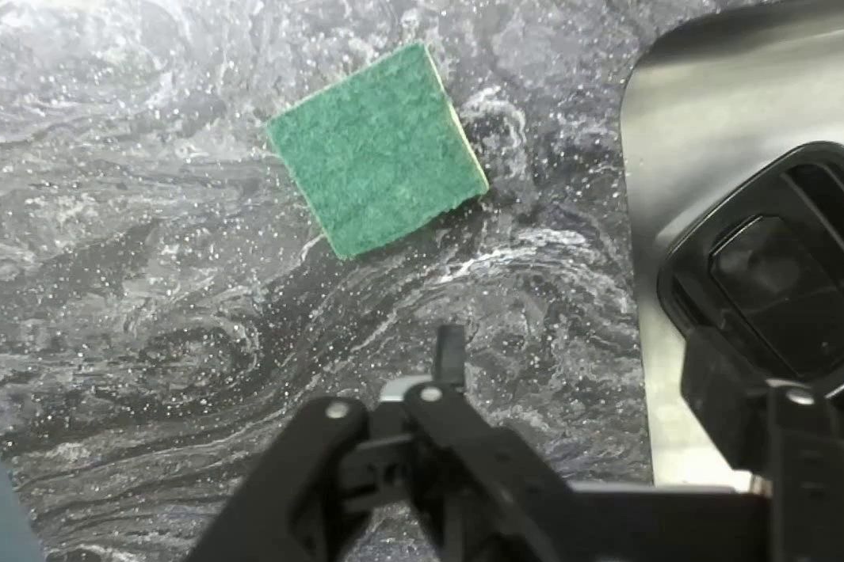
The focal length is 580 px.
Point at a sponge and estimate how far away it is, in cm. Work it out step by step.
Location: (376, 150)
Edges: (303, 195), (456, 113)
Span in the image = √((456 - 303)² + (195 - 113)²) = 174 px
Actual span ≈ 7.7 cm
Distance = focal length · actual span / span in the image = 580 · 7.7 / 174 = 25.7 cm
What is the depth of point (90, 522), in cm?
33.8
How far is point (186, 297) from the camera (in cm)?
29.6
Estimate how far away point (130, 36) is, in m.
0.259
